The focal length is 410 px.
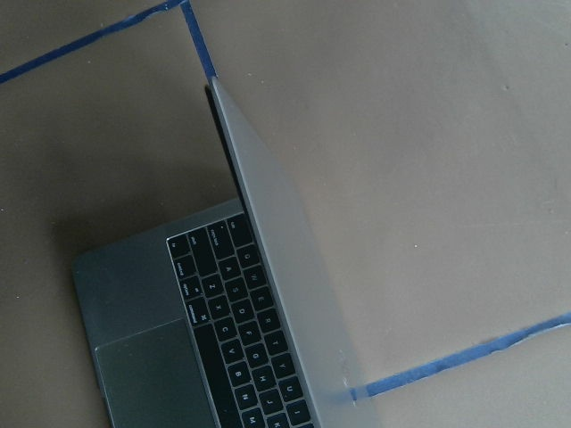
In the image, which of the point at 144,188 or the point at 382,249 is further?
the point at 144,188

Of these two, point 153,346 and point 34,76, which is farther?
point 34,76

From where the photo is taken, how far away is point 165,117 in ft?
1.307

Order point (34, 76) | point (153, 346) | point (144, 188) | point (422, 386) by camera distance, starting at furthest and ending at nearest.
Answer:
1. point (34, 76)
2. point (144, 188)
3. point (153, 346)
4. point (422, 386)

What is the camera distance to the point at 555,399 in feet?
1.061

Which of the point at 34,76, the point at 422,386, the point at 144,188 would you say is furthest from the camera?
the point at 34,76

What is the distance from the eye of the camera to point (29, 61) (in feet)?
1.396

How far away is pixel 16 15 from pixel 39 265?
0.878 feet

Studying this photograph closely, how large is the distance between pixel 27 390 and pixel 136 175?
22.1cm

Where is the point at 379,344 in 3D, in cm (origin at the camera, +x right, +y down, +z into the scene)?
(7.8, 10.7, 34.5)

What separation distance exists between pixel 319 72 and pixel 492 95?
153 mm

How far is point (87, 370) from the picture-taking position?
0.372 meters

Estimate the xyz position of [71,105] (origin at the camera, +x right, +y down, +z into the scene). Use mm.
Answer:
(-213, -110, 413)

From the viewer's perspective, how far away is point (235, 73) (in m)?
0.395

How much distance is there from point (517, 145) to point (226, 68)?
10.67 inches

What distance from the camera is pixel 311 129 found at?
379mm

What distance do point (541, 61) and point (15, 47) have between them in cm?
51.2

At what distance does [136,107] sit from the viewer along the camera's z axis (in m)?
0.404

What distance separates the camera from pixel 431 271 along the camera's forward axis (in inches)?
13.72

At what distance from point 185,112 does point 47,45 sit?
17.0 cm

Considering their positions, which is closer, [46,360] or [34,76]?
[46,360]

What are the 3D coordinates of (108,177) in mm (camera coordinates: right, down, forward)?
(-170, -37, 397)

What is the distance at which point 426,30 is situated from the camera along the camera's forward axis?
37.9cm
